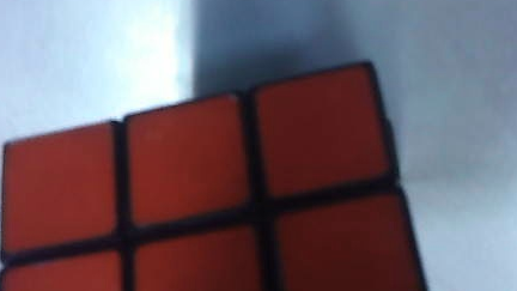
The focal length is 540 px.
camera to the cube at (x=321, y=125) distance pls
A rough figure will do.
3 in
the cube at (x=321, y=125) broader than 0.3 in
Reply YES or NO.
YES
